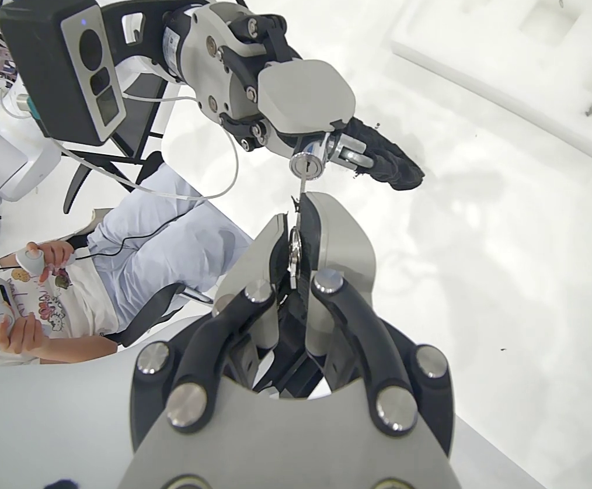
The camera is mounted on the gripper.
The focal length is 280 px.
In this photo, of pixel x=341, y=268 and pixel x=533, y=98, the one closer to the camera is pixel x=341, y=268.
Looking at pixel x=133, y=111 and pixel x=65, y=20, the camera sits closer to pixel x=65, y=20.
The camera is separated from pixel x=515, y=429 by 369 mm.
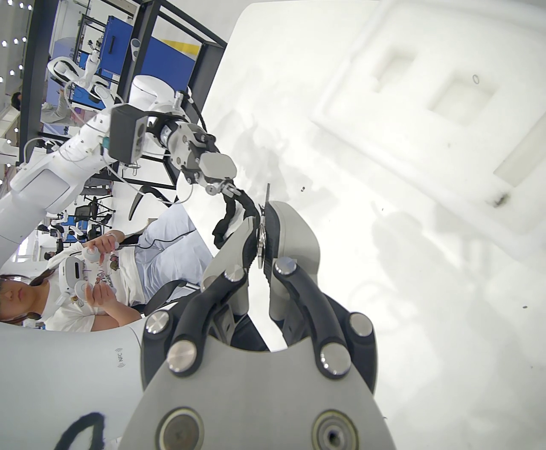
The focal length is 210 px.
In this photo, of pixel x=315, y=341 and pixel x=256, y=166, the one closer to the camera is pixel x=315, y=341.
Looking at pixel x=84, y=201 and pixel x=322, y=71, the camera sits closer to pixel x=322, y=71.
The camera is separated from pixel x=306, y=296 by 76 mm.
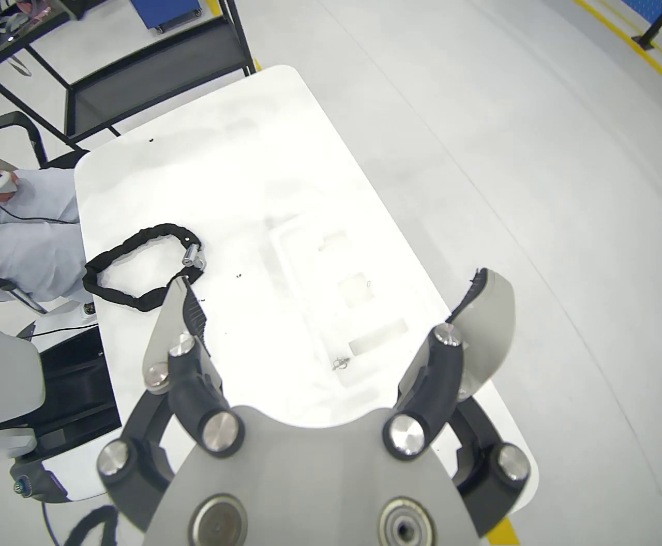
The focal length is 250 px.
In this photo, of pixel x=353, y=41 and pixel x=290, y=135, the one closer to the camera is pixel x=290, y=135.
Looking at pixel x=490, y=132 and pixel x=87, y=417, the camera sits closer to pixel x=87, y=417.
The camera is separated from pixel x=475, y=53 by 1348 mm.
